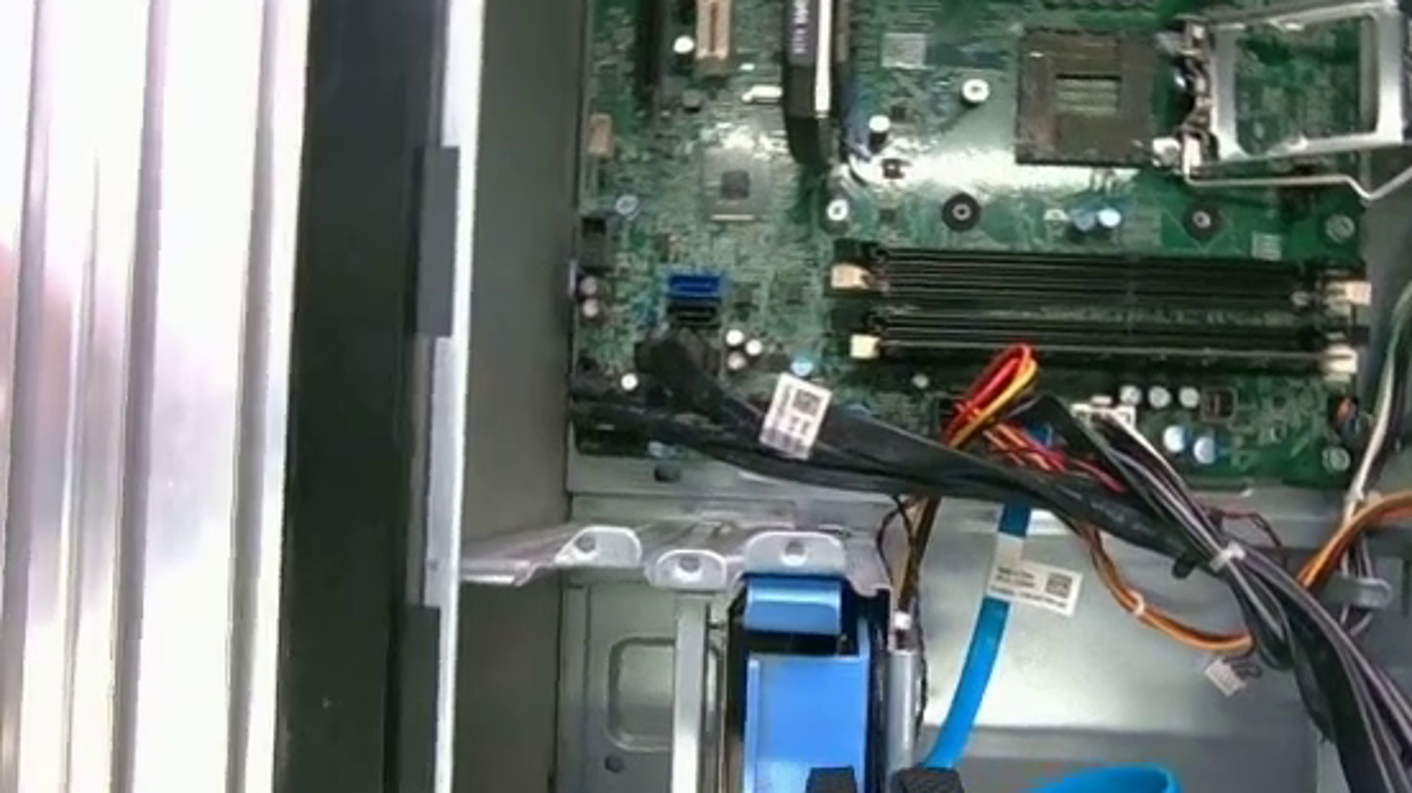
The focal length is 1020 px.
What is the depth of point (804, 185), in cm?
31.9
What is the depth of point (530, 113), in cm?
26.7
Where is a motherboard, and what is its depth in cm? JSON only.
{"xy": [1027, 83], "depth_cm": 31.8}
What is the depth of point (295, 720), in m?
0.16
